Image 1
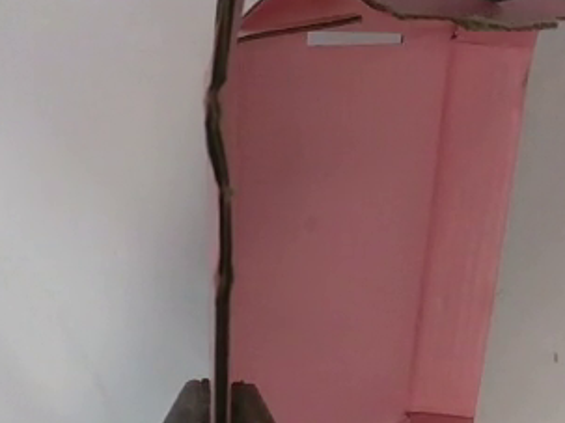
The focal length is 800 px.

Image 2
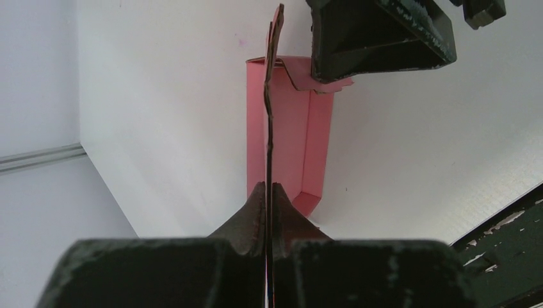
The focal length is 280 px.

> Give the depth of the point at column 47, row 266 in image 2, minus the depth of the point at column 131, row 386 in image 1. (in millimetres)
191
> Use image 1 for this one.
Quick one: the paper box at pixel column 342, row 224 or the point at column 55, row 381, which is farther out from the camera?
point at column 55, row 381
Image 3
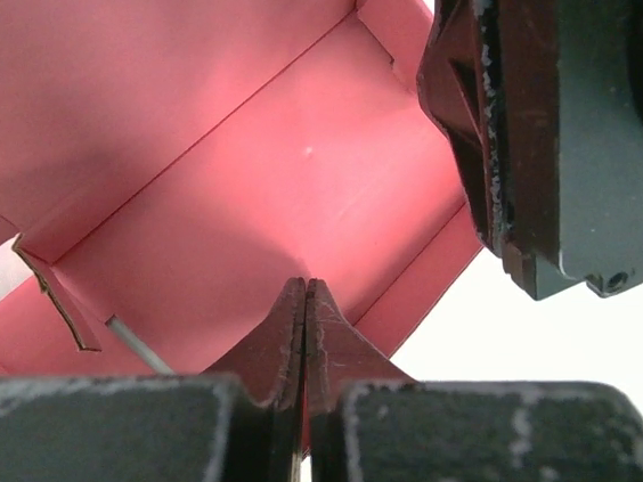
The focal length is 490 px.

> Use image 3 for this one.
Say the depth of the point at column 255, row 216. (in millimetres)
148
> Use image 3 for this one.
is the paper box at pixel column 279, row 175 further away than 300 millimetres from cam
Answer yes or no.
no
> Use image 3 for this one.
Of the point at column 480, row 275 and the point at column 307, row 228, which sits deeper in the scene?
point at column 480, row 275
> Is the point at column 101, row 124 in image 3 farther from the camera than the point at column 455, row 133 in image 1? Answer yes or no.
no
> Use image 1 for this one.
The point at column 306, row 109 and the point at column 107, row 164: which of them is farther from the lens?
point at column 107, row 164
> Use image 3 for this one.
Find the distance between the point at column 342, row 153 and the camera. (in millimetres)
157
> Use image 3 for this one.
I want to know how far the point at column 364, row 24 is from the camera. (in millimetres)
159
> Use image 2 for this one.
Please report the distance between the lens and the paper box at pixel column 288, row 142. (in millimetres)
207
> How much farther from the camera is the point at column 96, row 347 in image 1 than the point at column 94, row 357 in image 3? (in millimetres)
260
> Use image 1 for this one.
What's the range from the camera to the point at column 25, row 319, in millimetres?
426
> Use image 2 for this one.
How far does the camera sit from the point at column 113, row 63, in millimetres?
494
